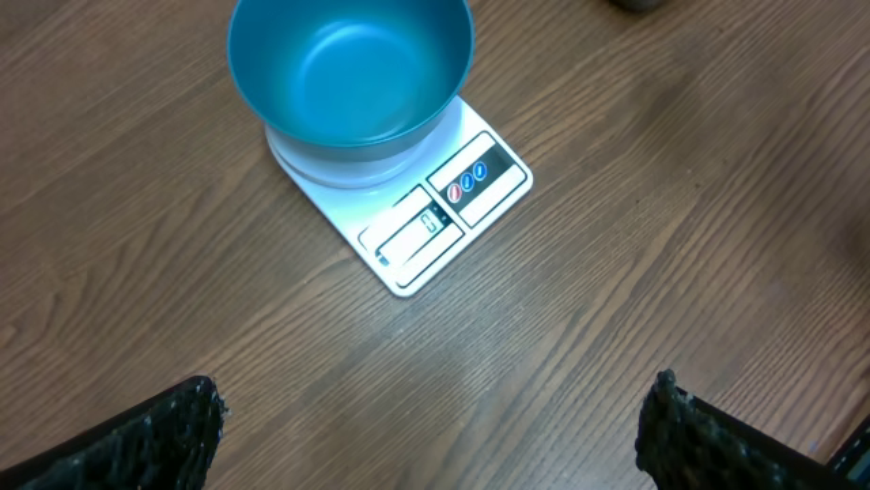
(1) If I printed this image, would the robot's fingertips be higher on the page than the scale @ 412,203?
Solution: no
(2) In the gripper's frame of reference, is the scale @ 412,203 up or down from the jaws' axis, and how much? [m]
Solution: down: 0.054 m
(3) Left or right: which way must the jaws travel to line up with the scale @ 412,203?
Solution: left
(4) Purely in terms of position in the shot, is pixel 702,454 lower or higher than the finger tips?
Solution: lower
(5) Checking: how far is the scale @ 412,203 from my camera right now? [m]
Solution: 0.355 m
